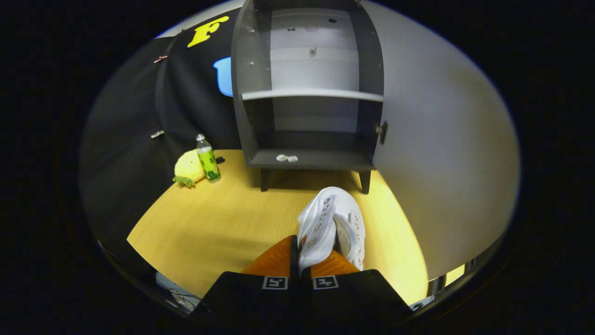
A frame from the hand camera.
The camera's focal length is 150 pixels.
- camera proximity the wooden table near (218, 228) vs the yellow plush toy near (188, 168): wooden table
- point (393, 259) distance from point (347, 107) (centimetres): 59.8
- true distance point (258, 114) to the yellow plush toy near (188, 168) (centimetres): 34.8
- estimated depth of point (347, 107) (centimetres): 53.4
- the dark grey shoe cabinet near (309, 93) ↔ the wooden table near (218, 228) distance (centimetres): 42.9
